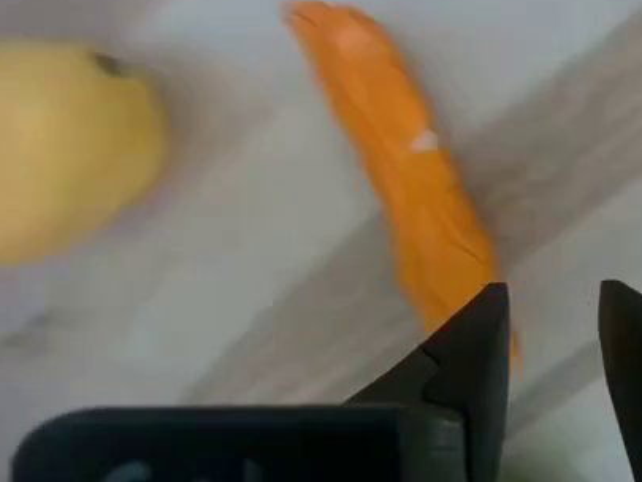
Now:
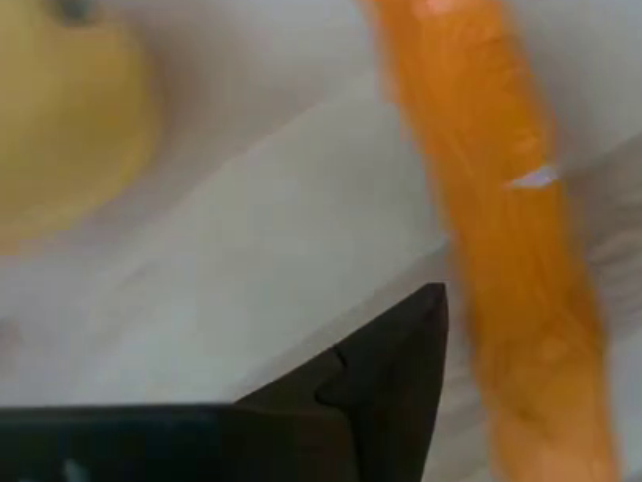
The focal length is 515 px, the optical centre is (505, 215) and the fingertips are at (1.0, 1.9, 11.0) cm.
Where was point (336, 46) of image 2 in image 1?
[288, 76]
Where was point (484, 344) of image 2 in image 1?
[407, 264]
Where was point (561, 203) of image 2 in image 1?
[445, 161]
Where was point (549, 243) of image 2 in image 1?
[440, 187]
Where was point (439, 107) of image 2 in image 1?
[356, 104]
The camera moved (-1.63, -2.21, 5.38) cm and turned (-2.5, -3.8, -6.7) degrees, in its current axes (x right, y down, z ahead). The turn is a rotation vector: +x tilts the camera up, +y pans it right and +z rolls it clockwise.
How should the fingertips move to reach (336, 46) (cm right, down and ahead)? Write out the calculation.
In image 1: (288, 76)
Lens distortion: small, but the parallax is too slight for a reliable depth
Estimated depth ≈ 11.1 cm
Right of the camera = (x - centre x) * depth / focal length = (336 - 505) * 11.1 / 515 = -3.6 cm
Down from the camera = (y - centre y) * depth / focal length = (46 - 215) * 11.1 / 515 = -3.6 cm
From the fingertips = (right, down, depth) - fingertips = (-3.6, -3.6, 11.1) - (1.0, 1.9, 11.0) = (-4.6, -5.5, 0.1) cm
Is that point where the fingertips would close? no
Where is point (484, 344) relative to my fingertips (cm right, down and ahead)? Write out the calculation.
In image 1: (407, 264)
Lens distortion: small
Corrected for the turn = (407, 264) rotated by (2.5, 3.8, 6.7) degrees = (438, 231)
Parallax in y = 231 - 344 = -113 px
Pixels from centre = 231 - 215 = 16 px
Depth = (focal length * move down - pixels from centre * move ahead) / parallax = (515 * (-2.21) - 16 * 5.38) / (-113) = (-1138.15 - 86.08) / (-113) = -1224.23 / (-113) = 10.8 cm
Right of the camera = (x - centre x) * depth / focal length = (484 - 505) * 10.8 / 515 = -0.4 cm
Down from the camera = (y - centre y) * depth / focal length = (344 - 215) * 10.8 / 515 = 2.7 cm
From the fingertips = (right, down, depth) - fingertips = (-0.4, 2.7, 10.8) - (1.0, 1.9, 11.0) = (-1.4, 0.8, -0.2) cm
Is that point where the fingertips would close? yes
